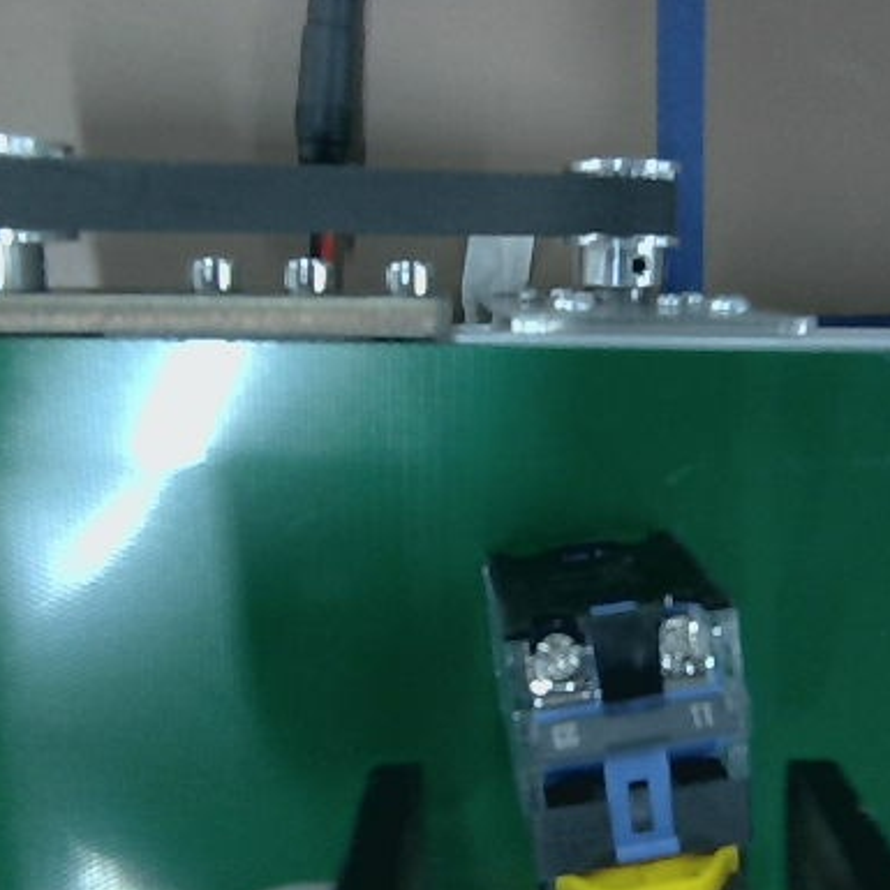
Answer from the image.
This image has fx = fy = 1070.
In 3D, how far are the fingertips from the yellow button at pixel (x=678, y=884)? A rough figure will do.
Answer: Roughly 2 centimeters.
